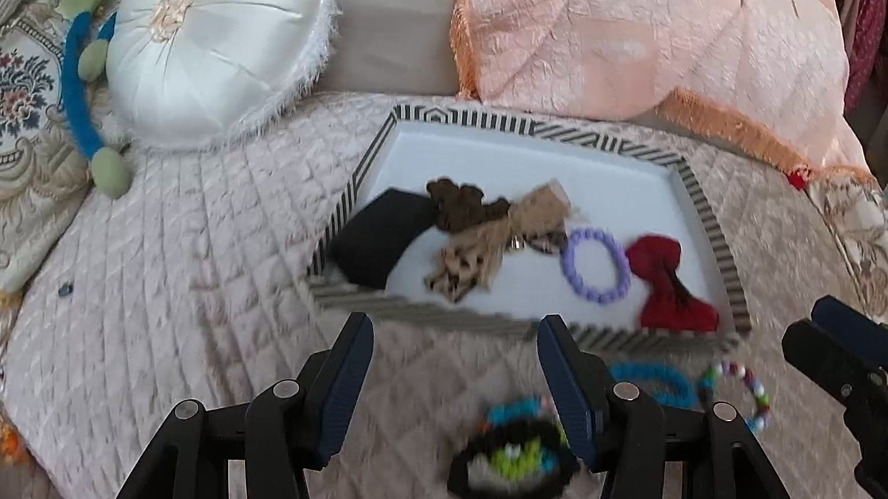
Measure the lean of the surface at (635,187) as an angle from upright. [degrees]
roughly 88°
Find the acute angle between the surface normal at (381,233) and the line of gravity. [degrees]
roughly 23°
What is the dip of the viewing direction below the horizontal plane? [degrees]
roughly 50°
